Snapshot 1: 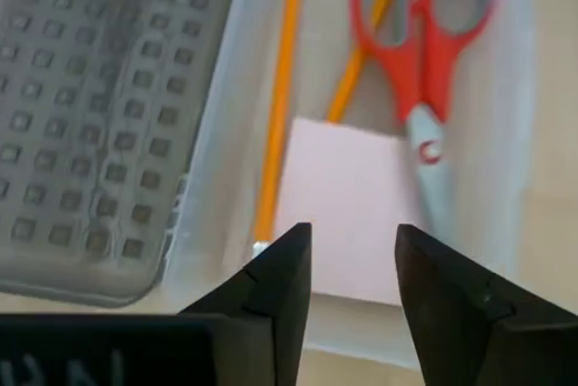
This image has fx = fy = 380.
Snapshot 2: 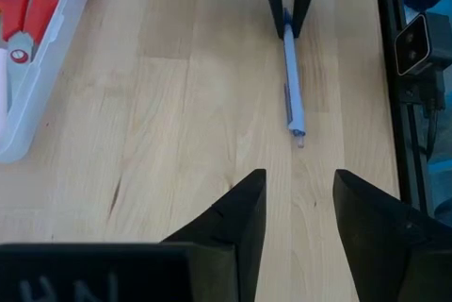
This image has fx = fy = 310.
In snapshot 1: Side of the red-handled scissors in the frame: right.
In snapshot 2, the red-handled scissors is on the left.
